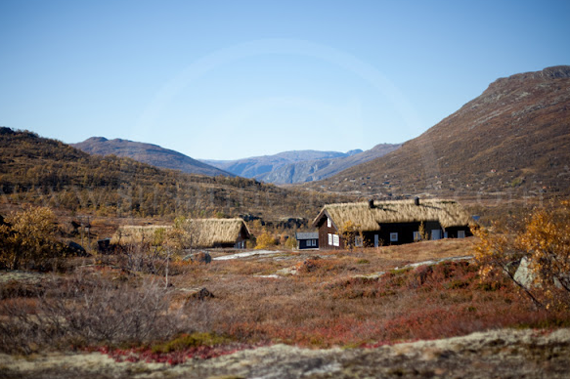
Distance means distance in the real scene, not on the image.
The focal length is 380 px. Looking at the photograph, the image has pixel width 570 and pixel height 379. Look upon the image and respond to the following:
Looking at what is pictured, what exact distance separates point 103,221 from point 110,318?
68048 mm

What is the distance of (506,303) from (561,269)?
3.39 meters

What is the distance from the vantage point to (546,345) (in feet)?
26.9

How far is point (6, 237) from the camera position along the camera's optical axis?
25731 millimetres

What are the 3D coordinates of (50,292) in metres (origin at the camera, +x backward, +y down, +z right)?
(-15.49, 4.29, -9.75)

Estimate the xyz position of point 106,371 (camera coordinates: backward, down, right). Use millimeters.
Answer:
(-8291, 4055, -3974)

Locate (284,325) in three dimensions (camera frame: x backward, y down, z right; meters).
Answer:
(-13.21, 4.78, -0.04)

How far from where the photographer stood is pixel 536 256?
11.2 m

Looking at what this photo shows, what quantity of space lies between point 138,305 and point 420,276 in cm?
1488

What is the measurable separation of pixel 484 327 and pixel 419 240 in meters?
44.6

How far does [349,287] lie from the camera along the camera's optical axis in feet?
66.6

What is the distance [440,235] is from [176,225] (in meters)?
36.1

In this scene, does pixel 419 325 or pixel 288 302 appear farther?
pixel 288 302

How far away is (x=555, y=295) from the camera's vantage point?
1136 cm

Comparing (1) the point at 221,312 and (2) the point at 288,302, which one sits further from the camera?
(2) the point at 288,302

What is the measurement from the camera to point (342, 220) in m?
51.7

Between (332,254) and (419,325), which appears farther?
(332,254)

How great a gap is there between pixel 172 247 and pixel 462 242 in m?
29.0

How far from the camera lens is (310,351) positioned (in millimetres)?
9448

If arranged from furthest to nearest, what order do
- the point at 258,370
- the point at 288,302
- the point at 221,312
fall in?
the point at 288,302
the point at 221,312
the point at 258,370

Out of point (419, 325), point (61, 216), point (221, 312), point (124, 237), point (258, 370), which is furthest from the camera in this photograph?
point (61, 216)

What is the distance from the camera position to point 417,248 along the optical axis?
39.8 meters

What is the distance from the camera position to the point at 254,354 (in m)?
9.34
